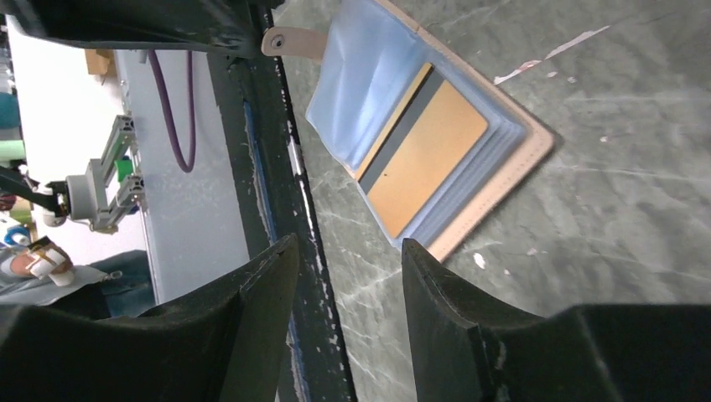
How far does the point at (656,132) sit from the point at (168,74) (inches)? About 22.6 inches
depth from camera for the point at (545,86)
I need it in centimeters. About 16.3 centimeters
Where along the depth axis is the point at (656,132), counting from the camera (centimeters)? About 13.6 centimeters
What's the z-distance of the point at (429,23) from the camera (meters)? About 0.203 meters
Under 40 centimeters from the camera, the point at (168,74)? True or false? False
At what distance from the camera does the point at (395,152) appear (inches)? About 8.3 inches
